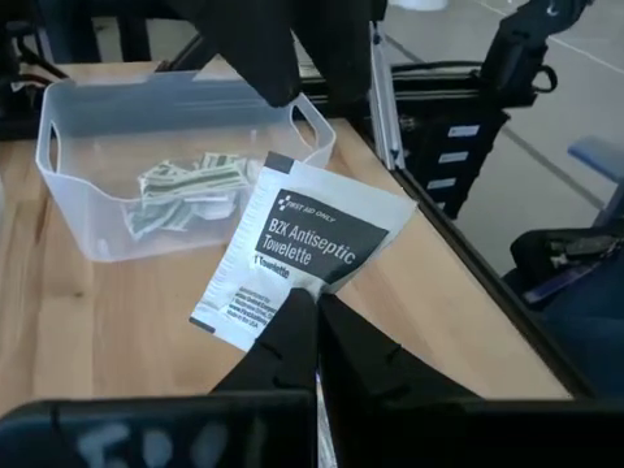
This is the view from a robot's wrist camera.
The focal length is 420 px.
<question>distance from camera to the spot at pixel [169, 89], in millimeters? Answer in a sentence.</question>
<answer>The spot at pixel [169, 89] is at a depth of 397 mm.</answer>
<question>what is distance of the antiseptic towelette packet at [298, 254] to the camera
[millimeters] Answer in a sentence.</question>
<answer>The z-distance from the camera to the antiseptic towelette packet at [298, 254] is 114 mm.</answer>
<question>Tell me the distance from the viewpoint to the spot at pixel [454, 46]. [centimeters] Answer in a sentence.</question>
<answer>In camera coordinates, the spot at pixel [454, 46] has a depth of 305.5 cm.</answer>
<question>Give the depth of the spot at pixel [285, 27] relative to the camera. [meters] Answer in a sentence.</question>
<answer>The spot at pixel [285, 27] is at a depth of 0.111 m.</answer>
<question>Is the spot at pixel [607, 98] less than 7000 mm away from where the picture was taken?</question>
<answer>Yes.</answer>
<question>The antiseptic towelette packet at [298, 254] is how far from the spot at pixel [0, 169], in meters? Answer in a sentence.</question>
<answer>Taking depth into account, the spot at pixel [0, 169] and the antiseptic towelette packet at [298, 254] are 0.360 m apart.</answer>
